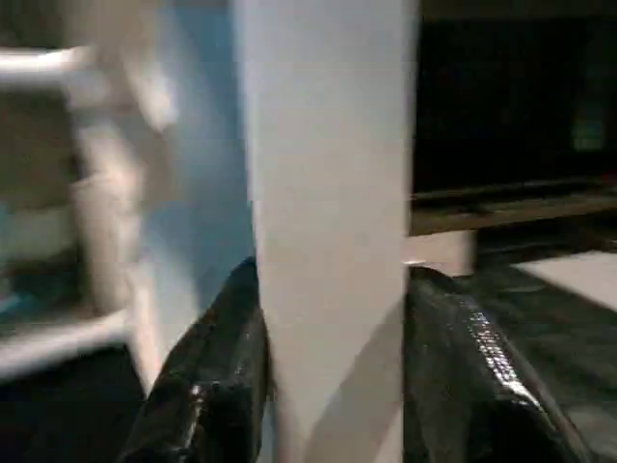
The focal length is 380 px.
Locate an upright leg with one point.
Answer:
[328, 145]

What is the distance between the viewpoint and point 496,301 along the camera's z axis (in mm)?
533
